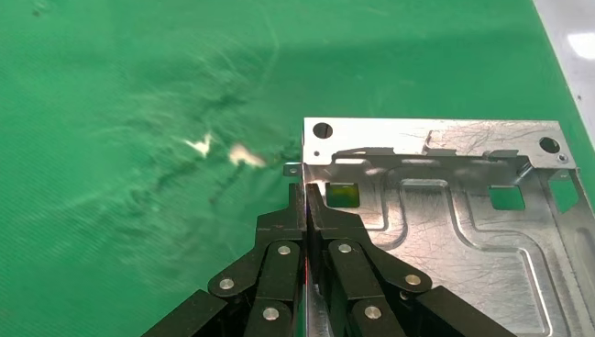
When the point at 413,100 and the point at 196,220 are compared by distance to the camera, the closer is the point at 196,220.
In camera coordinates, the point at 169,285 has a depth of 149 millimetres.
The real-world distance between the point at 434,175 and the point at 169,285 is approximately 113 millimetres.
Looking at the point at 547,304 and the point at 527,30, what sits nearer the lens is the point at 547,304.
In camera coordinates, the point at 252,104 has a depth of 182 millimetres.
The z-distance from the camera to the point at 434,175 is 163 millimetres.
The distance of the point at 196,220 from the point at 252,104 is about 58 millimetres.
